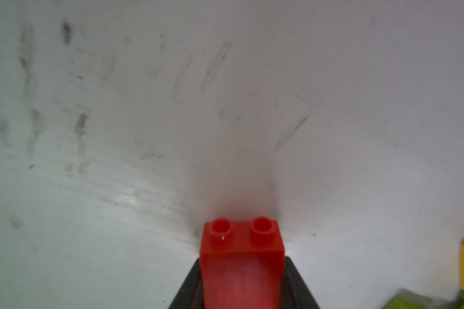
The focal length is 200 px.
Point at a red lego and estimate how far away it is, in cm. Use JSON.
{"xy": [242, 246], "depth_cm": 7.8}
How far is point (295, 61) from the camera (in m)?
0.073
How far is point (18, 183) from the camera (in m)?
0.080
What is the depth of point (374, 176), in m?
0.093
